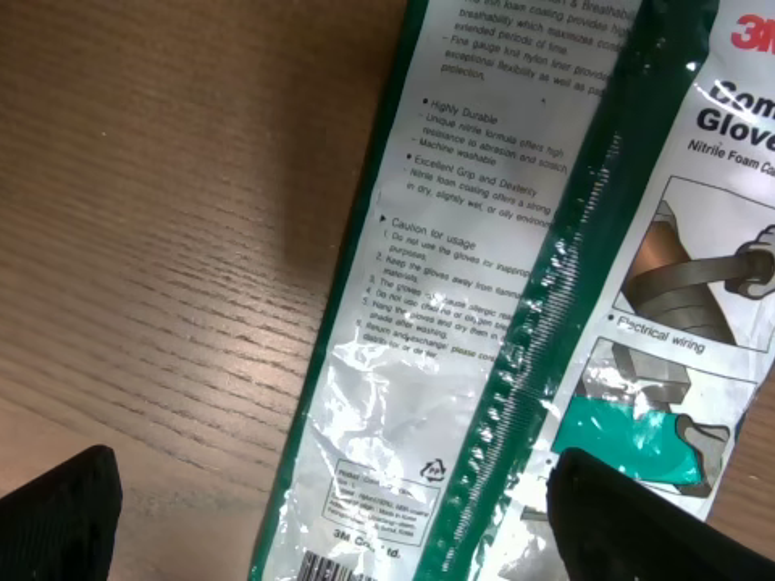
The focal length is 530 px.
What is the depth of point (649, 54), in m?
0.141
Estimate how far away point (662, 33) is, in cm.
14.0
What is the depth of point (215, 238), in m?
0.167
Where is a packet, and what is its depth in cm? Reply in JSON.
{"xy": [543, 330], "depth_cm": 15.6}
